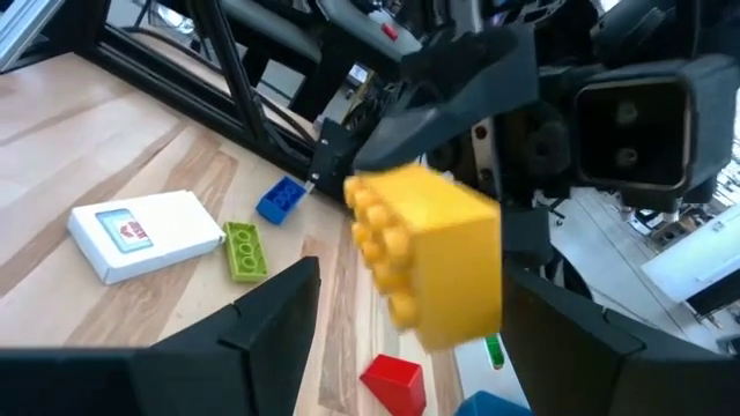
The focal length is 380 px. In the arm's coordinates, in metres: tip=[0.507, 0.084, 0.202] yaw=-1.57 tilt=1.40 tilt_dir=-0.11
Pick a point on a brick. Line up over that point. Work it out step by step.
Brick: at (434, 250)
Spot straight below the gripper: below the image
Offset right in the image ≈ -0.013 m
Offset up in the image ≈ -0.023 m (as if seen from straight overhead; perspective puts the point's pixel above the landing spot)
Image right, in the arm's axes = (cos(yaw), sin(yaw)) = (cos(-1.57), sin(-1.57)) = (0.001, -1.000)
Image up, in the arm's axes = (-sin(yaw), cos(yaw)) = (1.000, 0.001)
Move = offset right × image right + offset up × image up = -0.013 × (0.001, -1.000) + (-0.023) × (1.000, 0.001) = (-0.023, 0.013) m
Target = tip + move = (0.507, 0.084) + (-0.023, 0.013) = (0.484, 0.097) m
Distance to move = √((-0.023)² + 0.013²) = 0.026 m
Already lined up (within 0.02 m)? 0.026 ≥ 0.02, so no
